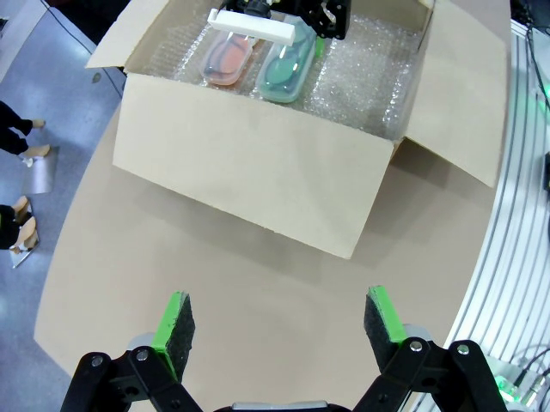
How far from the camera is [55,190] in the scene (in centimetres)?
159.3

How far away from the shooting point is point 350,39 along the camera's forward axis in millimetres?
418

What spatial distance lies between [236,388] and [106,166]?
0.39 metres

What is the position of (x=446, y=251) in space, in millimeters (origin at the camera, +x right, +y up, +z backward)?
(218, -52, -351)

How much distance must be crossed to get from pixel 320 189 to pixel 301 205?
0.03 m

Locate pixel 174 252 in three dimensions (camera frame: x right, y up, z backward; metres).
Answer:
(-0.136, -0.057, -0.404)

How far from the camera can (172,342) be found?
10.1cm

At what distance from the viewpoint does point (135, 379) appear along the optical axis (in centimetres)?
8.3

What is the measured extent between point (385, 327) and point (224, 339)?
1.027 feet

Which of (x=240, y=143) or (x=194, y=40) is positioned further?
(x=194, y=40)

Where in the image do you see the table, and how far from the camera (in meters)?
(172, 282), 0.397 meters

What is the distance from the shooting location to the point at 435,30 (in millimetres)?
296

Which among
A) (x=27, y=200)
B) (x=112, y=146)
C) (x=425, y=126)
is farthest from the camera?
(x=27, y=200)

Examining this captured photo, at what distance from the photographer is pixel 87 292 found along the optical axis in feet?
1.36

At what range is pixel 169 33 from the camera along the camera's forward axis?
1.301ft

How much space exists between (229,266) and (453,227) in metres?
0.29

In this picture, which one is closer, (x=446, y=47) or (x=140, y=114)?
(x=446, y=47)

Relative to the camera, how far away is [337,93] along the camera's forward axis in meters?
0.40
